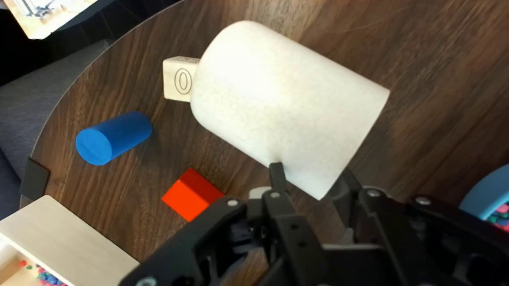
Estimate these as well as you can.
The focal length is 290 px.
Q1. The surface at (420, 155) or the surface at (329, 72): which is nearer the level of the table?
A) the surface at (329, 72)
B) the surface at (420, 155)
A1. B) the surface at (420, 155)

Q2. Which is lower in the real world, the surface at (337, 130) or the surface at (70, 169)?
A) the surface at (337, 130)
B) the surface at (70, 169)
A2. B) the surface at (70, 169)

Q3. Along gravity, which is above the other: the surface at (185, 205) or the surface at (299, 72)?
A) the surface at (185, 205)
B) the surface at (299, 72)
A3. B) the surface at (299, 72)

